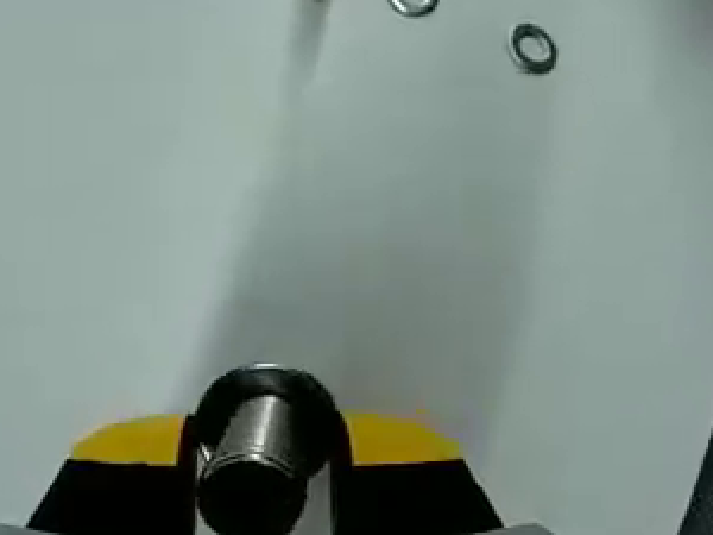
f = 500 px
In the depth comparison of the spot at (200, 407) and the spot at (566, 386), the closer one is the spot at (200, 407).
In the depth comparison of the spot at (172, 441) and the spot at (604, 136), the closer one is the spot at (172, 441).
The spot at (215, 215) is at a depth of 0.15 m.
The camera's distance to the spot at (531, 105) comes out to 0.16 m.
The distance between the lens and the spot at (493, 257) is 0.16 m.
